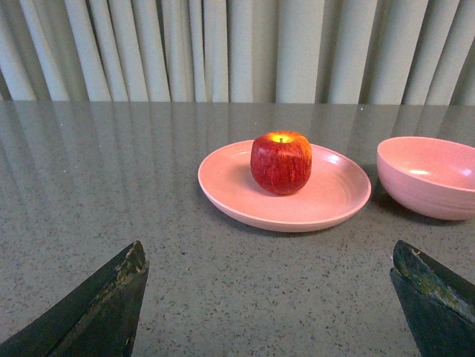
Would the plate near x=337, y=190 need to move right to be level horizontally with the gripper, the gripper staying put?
No.
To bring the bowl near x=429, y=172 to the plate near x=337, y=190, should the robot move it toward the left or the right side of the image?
Left.
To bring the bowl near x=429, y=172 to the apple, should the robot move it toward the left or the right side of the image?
Left.
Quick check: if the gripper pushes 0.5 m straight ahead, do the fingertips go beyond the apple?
Yes.
